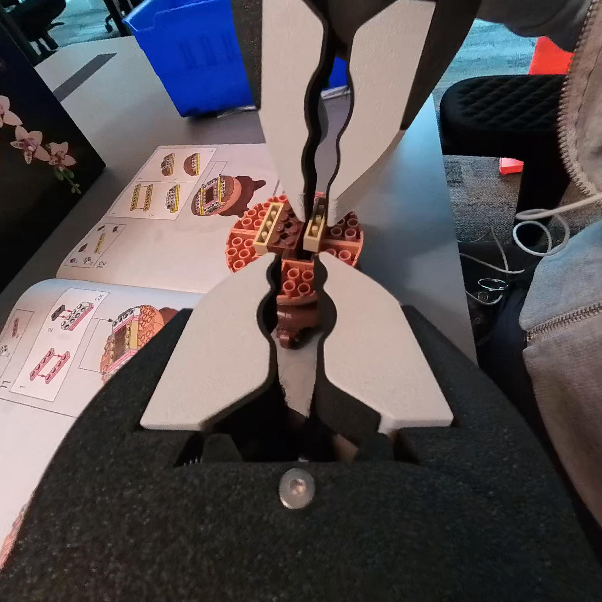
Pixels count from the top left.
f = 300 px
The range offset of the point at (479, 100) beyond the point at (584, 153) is 18.0 cm.
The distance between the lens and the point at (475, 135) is 31.2 cm.
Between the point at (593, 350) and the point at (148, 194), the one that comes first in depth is the point at (593, 350).
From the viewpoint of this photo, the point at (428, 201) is 24.7 cm away.
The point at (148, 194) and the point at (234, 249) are 19.3 cm apart.
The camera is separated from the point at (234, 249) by 17.6 cm.
